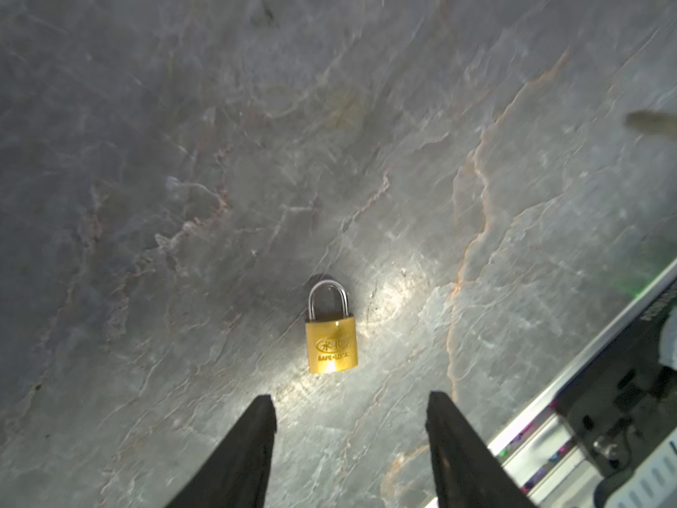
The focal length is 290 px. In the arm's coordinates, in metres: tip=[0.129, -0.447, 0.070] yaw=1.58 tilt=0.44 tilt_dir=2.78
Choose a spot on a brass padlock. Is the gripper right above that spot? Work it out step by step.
Brass padlock: pixel (331, 335)
Spot straight below the gripper: (328, 356)
Gap right in the image ≈ 0.002 m
Gap up in the image ≈ 0.009 m
Image right, in the arm's axes = (cos(yaw), sin(yaw)) = (cos(1.58), sin(1.58)) = (-0.009, 1.000)
Image up, in the arm's axes = (-sin(yaw), cos(yaw)) = (-1.000, -0.009)
Move = gap right × image right + gap up × image up = 0.002 × (-0.009, 1.000) + 0.009 × (-1.000, -0.009) = (-0.009, 0.002) m
New position = tip + move = (0.129, -0.447) + (-0.009, 0.002) = (0.120, -0.445) m
Distance to move = √((-0.009)² + 0.002²) = 0.009 m
Lined up (within 0.02 m)? 0.009 < 0.02, so yes
